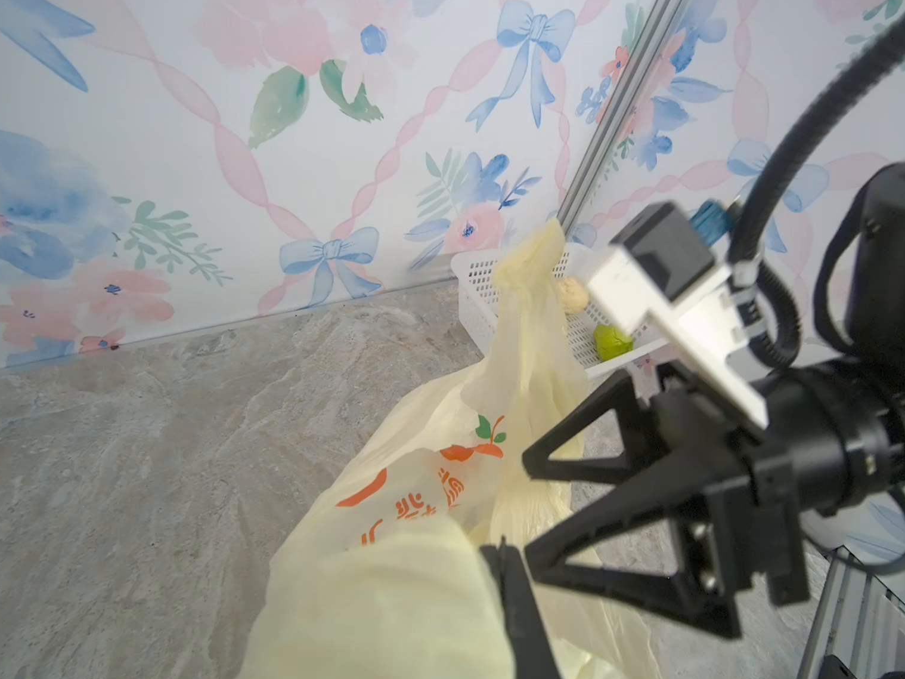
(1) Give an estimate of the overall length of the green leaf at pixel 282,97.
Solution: About 84mm.
